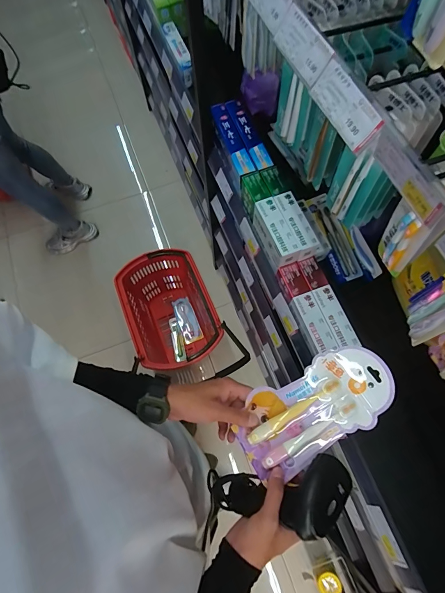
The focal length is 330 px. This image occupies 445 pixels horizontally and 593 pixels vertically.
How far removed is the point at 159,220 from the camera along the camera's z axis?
1.921 metres

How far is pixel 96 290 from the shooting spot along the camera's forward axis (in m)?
1.759

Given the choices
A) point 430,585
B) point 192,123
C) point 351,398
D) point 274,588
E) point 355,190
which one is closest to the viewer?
point 351,398

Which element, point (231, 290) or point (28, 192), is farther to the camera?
point (231, 290)

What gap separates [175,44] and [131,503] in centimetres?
120.2

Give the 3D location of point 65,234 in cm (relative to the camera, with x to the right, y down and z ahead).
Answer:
(-76.7, -30.4, 159.7)

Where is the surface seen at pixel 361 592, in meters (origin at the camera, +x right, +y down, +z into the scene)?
(0.382, 0.817, 0.900)

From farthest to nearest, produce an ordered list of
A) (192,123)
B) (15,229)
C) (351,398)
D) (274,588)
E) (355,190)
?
(15,229) > (274,588) > (192,123) > (355,190) > (351,398)

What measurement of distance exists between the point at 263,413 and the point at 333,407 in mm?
92

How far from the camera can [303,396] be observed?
1.444ft

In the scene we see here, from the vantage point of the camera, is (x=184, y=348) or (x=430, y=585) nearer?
(x=430, y=585)

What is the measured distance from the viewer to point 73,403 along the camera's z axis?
344mm

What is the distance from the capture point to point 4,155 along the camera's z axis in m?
1.077

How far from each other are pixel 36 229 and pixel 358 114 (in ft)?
5.628

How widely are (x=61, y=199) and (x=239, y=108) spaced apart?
1269 millimetres

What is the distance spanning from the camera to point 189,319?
1.496 meters

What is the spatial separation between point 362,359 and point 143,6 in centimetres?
137.6

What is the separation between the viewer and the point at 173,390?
0.437 m

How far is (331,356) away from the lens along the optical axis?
449mm

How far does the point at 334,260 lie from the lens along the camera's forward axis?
0.787 m

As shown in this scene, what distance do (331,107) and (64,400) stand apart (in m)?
0.417

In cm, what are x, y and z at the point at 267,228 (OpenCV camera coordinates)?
(9.9, -15.2, 72.8)
